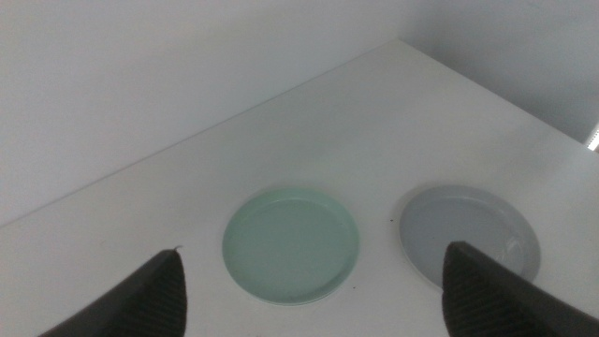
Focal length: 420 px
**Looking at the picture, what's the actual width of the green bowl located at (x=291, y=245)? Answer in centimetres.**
18.8

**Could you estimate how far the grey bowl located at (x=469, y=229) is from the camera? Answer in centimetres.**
60.2

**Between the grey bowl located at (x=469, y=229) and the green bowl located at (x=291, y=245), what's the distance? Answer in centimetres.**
25.3

